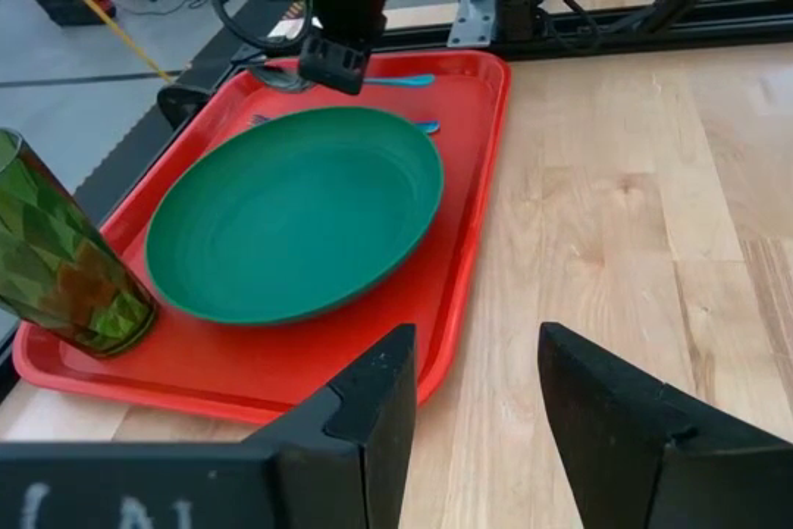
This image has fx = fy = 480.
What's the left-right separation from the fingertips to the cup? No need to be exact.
Should be 26 centimeters to the left.
